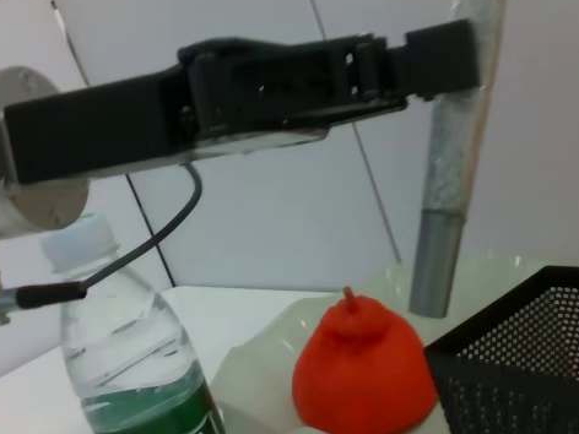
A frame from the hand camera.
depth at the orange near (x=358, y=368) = 40.9 centimeters
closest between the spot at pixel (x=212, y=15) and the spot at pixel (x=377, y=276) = The spot at pixel (x=377, y=276)
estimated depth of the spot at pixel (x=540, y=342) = 28.0 centimeters
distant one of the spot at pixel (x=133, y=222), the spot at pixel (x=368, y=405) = The spot at pixel (x=133, y=222)
